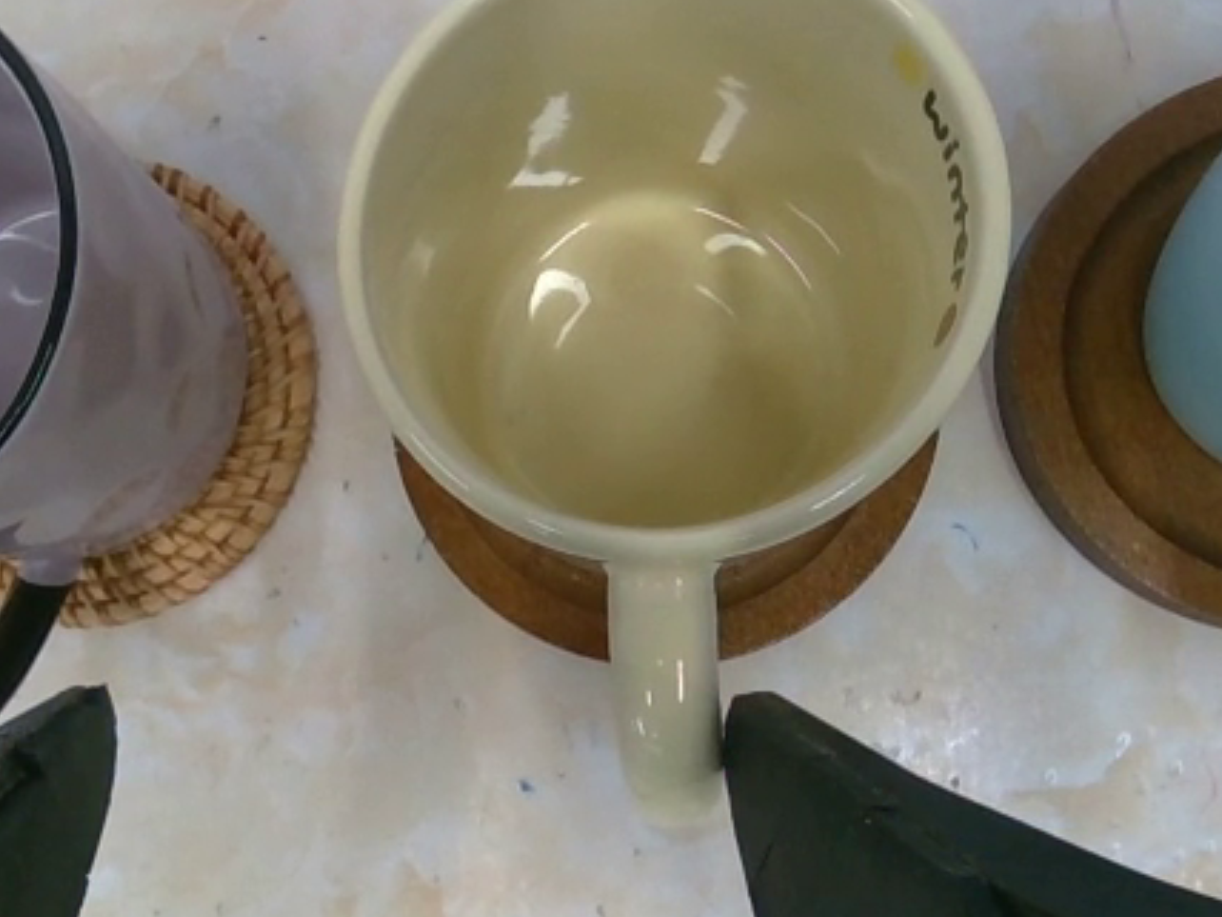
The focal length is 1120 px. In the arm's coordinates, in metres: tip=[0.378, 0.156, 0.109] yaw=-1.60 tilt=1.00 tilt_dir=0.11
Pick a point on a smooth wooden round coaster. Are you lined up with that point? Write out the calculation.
Smooth wooden round coaster: at (786, 584)
Spot straight below the gripper: (509, 705)
Offset right in the picture ≈ 0.055 m
Offset up in the picture ≈ 0.025 m
Picture right, in the arm's axes = (cos(yaw), sin(yaw)) = (cos(-1.60), sin(-1.60)) = (-0.029, -1.000)
Picture up, in the arm's axes = (-sin(yaw), cos(yaw)) = (1.000, -0.029)
Move = offset right × picture right + offset up × picture up = 0.055 × (-0.029, -1.000) + 0.025 × (1.000, -0.029) = (0.023, -0.056) m
Goal = tip + move = (0.378, 0.156) + (0.023, -0.056) = (0.401, 0.100) m
Length of the move = √(0.023² + (-0.056)²) = 0.061 m
Lined up (within 0.02 m)? 0.061 ≥ 0.02, so no
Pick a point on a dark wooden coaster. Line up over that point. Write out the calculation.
Dark wooden coaster: at (1200, 538)
Spot straight below the gripper: (509, 705)
Offset right in the picture ≈ 0.132 m
Offset up in the picture ≈ 0.033 m
Picture right, in the arm's axes = (cos(yaw), sin(yaw)) = (cos(-1.60), sin(-1.60)) = (-0.029, -1.000)
Picture up, in the arm's axes = (-sin(yaw), cos(yaw)) = (1.000, -0.029)
Move = offset right × picture right + offset up × picture up = 0.132 × (-0.029, -1.000) + 0.033 × (1.000, -0.029) = (0.029, -0.133) m
Goal = tip + move = (0.378, 0.156) + (0.029, -0.133) = (0.407, 0.023) m
Length of the move = √(0.029² + (-0.133)²) = 0.136 m
Already lined up (within 0.02 m)? 0.136 ≥ 0.02, so no
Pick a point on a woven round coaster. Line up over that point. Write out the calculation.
Woven round coaster: at (198, 547)
Spot straight below the gripper: (509, 705)
Offset right in the picture ≈ -0.068 m
Offset up in the picture ≈ 0.034 m
Picture right, in the arm's axes = (cos(yaw), sin(yaw)) = (cos(-1.60), sin(-1.60)) = (-0.029, -1.000)
Picture up, in the arm's axes = (-sin(yaw), cos(yaw)) = (1.000, -0.029)
Move = offset right × picture right + offset up × picture up = -0.068 × (-0.029, -1.000) + 0.034 × (1.000, -0.029) = (0.036, 0.067) m
Goal = tip + move = (0.378, 0.156) + (0.036, 0.067) = (0.414, 0.223) m
Length of the move = √(0.036² + 0.067²) = 0.076 m
Already lined up (within 0.02 m)? 0.076 ≥ 0.02, so no
